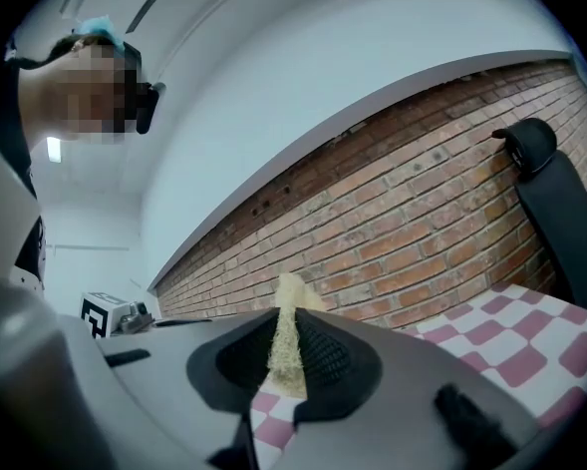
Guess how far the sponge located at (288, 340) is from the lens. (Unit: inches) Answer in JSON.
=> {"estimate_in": 3.6}
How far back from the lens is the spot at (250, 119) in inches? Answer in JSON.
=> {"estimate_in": 22.7}
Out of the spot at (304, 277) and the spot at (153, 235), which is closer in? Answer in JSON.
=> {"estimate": "spot at (304, 277)"}
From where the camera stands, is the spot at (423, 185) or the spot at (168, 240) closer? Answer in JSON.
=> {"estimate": "spot at (423, 185)"}
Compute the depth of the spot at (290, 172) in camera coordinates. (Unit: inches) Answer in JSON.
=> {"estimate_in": 24.4}
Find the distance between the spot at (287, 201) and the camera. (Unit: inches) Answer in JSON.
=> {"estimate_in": 24.4}
